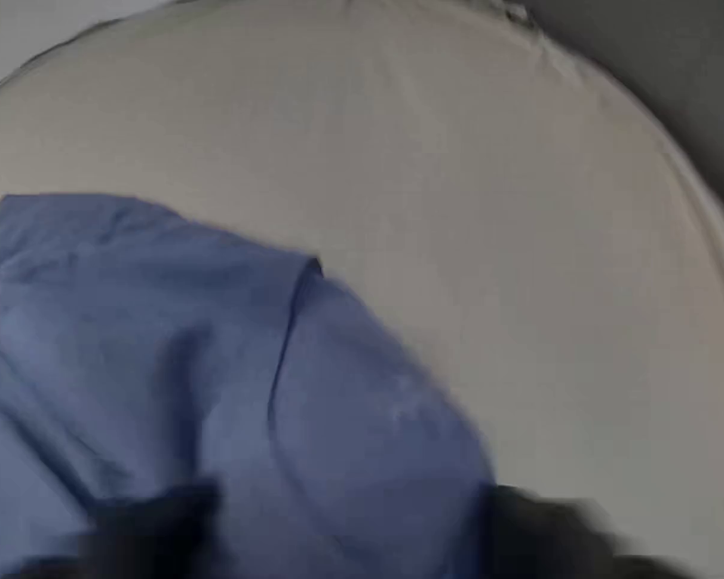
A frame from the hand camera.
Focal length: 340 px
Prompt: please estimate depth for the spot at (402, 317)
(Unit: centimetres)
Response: Roughly 15.5 centimetres

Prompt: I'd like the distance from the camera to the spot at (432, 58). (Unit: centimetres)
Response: Roughly 32.7 centimetres

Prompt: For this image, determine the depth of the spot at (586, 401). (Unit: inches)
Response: Roughly 5.5 inches

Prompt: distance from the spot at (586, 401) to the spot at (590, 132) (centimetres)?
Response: Roughly 29.3 centimetres

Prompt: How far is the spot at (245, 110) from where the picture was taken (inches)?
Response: Roughly 9.5 inches

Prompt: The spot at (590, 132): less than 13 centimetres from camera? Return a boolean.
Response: False

